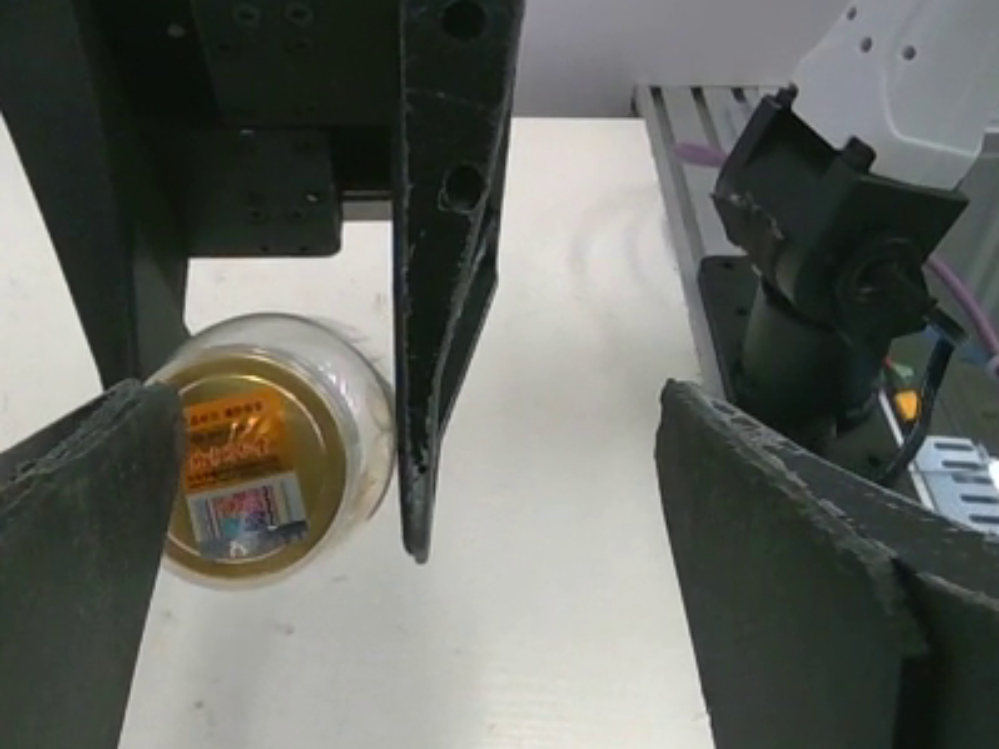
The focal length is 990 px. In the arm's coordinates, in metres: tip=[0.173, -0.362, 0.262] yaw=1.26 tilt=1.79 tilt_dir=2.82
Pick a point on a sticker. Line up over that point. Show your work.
Sticker: pixel (241, 484)
Going straight down, the gripper lands: below the image
Error right in the image: about -0.029 m
Error up in the image: about -0.002 m
Image right, in the arm's axes = (cos(yaw), sin(yaw)) = (cos(1.26), sin(1.26)) = (0.306, 0.952)
Image up, in the arm's axes = (-sin(yaw), cos(yaw)) = (-0.952, 0.306)
Move = error right * image right + error up * image up = -0.029 * (0.306, 0.952) + (-0.002) * (-0.952, 0.306) = (-0.007, -0.028) m
New position = tip + move = (0.173, -0.362) + (-0.007, -0.028) = (0.166, -0.390) m
Distance to move = sqrt((-0.007)^2 + (-0.028)^2) = 0.029 m
Lined up to begin with (within 0.02 m)? 0.029 >= 0.02, so no
